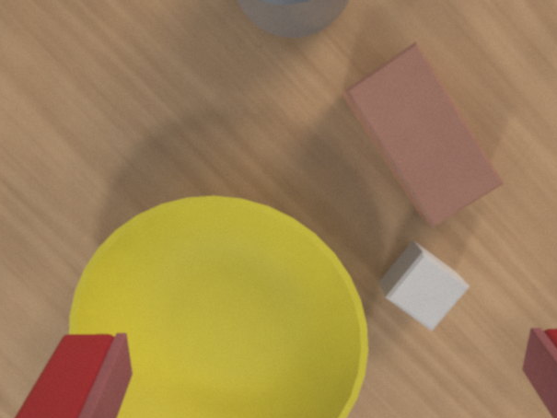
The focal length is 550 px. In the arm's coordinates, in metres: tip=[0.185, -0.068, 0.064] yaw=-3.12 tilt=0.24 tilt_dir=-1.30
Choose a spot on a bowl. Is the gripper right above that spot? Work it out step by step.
Bowl: pixel (226, 324)
Where the gripper would land: (319, 239)
Gap right in the picture: about -0.043 m
Gap up in the picture: about -0.046 m
Picture right, in the arm's axes = (cos(yaw), sin(yaw)) = (cos(-3.12), sin(-3.12)) = (-1.000, -0.022)
Picture up, in the arm's axes = (-sin(yaw), cos(yaw)) = (0.022, -1.000)
Move = gap right * picture right + gap up * picture up = -0.043 * (-1.000, -0.022) + (-0.046) * (0.022, -1.000) = (0.042, 0.047) m
Target = tip + move = (0.185, -0.068) + (0.042, 0.047) = (0.227, -0.021) m
Length of the move = sqrt(0.042^2 + 0.047^2) = 0.063 m
Lined up (within 0.02 m)? 0.063 >= 0.02, so no
